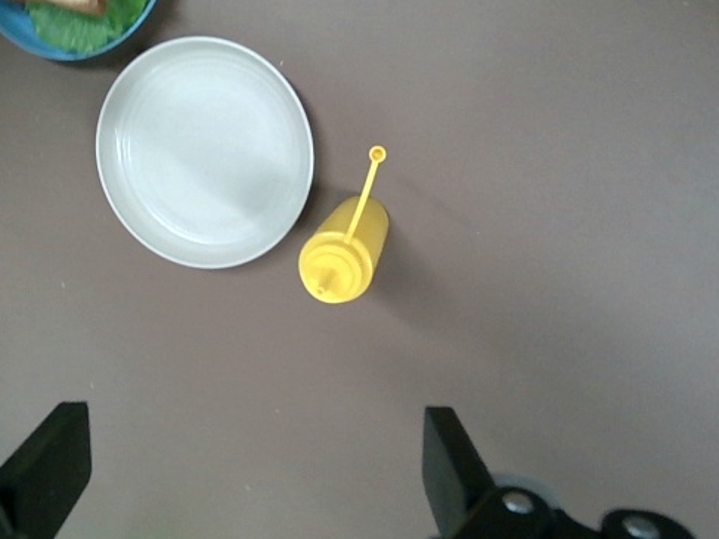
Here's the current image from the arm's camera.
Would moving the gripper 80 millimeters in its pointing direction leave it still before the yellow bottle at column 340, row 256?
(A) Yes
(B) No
A

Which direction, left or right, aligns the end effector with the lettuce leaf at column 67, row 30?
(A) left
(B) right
A

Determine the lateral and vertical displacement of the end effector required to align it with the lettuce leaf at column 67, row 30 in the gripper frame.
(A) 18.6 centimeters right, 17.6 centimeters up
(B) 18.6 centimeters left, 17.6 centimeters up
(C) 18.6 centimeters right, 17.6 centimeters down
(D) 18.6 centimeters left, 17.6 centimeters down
B

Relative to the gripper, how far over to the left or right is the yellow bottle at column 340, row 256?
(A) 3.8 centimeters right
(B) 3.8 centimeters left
A

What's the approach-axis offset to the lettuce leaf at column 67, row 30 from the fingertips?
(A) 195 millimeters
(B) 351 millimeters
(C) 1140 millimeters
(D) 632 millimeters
B

